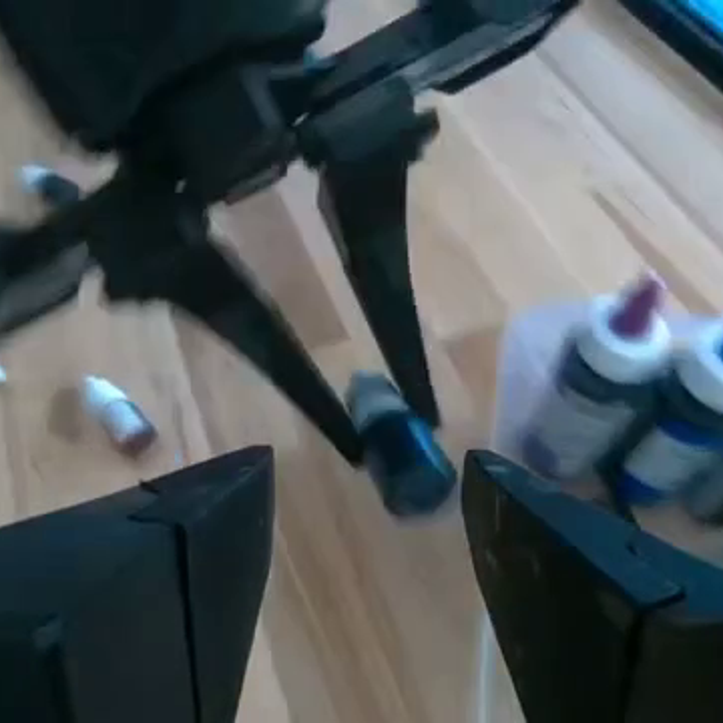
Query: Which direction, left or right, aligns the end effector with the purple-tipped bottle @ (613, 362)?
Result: right
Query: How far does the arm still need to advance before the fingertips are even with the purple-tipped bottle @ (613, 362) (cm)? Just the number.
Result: 11.3
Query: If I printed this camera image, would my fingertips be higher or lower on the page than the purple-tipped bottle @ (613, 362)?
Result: lower
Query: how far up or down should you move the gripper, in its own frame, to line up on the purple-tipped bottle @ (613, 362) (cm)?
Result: down 2.2
